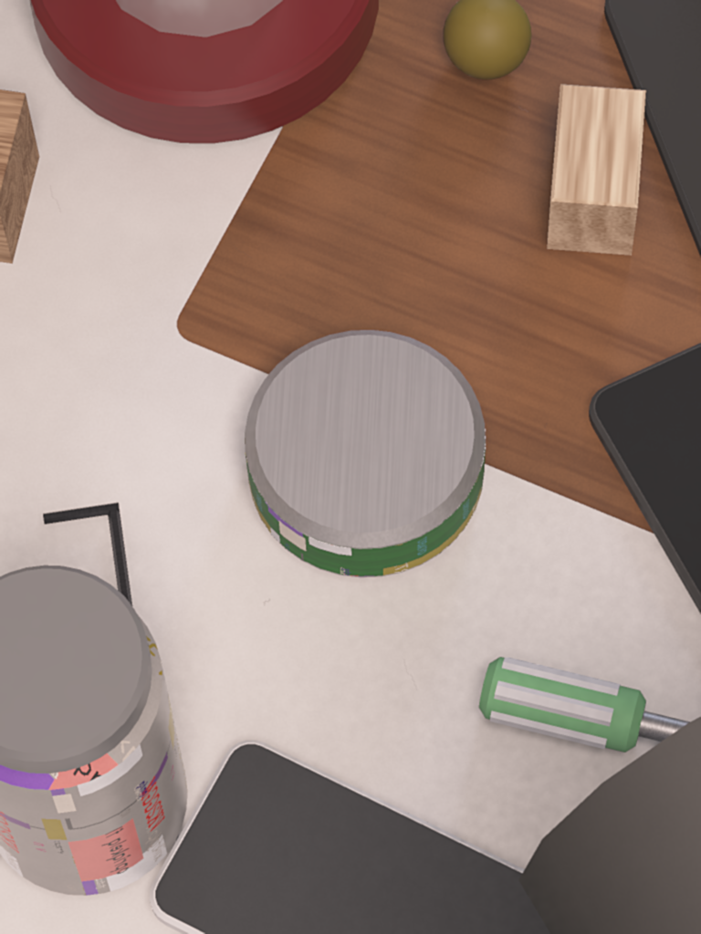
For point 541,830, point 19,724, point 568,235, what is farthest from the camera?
point 568,235

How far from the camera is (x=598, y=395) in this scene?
44.18 inches

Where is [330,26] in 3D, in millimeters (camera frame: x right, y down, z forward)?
(-7, -165, 1159)

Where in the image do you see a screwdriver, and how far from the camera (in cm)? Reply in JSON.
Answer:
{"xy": [570, 706], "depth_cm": 105.7}

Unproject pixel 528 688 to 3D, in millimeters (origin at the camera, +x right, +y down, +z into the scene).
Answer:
(61, 76, 1060)

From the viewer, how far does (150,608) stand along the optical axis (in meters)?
1.100

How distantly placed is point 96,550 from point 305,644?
3.29 inches

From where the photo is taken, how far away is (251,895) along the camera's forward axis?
3.434 ft

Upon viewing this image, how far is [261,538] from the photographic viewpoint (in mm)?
1110

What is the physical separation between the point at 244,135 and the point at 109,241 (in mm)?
66

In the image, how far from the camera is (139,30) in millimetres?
1160

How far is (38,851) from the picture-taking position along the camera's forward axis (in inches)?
39.77

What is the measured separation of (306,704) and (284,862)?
0.200 ft

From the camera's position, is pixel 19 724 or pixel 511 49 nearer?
pixel 19 724

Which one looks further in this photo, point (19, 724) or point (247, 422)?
point (247, 422)

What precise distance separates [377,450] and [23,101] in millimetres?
189

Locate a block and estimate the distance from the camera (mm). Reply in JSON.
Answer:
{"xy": [596, 170], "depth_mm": 1127}

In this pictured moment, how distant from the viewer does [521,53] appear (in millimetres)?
1169

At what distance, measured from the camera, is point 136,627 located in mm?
949
